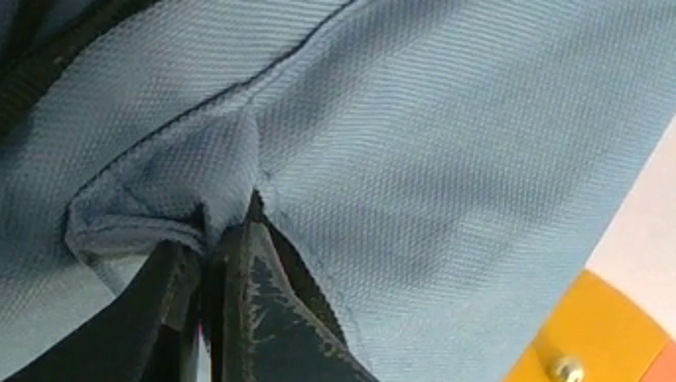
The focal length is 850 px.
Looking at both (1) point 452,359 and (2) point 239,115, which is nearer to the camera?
(2) point 239,115

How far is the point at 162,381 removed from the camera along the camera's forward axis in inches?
3.21

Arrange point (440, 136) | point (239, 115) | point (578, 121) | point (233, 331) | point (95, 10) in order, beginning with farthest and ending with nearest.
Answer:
point (578, 121) → point (440, 136) → point (239, 115) → point (95, 10) → point (233, 331)

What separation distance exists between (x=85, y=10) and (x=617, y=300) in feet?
2.027

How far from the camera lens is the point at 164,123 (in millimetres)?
135

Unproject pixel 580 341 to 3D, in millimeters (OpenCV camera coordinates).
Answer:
(172, 106, 639)

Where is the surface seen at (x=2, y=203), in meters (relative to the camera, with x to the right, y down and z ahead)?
(-0.052, 0.002, 0.127)

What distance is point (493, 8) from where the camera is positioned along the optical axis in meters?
0.165

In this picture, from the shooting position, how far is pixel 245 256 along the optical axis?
125 mm

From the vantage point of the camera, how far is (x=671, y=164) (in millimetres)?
830

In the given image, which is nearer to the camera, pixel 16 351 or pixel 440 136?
pixel 16 351

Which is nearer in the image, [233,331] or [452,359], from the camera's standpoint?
[233,331]

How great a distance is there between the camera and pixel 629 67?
0.642 feet

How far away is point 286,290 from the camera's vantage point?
11.3 cm

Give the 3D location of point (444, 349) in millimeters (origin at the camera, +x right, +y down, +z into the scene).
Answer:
(22, 34, 190)

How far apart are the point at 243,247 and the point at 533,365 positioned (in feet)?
1.700

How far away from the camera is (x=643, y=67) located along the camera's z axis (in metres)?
0.198

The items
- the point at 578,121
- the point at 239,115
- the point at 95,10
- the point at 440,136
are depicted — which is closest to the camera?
the point at 95,10

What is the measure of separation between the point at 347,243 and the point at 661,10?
0.304ft

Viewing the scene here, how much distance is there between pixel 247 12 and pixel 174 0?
1.3 cm

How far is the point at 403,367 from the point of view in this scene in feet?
0.603

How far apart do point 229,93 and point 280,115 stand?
0.041 feet

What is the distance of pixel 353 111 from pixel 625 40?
76 mm
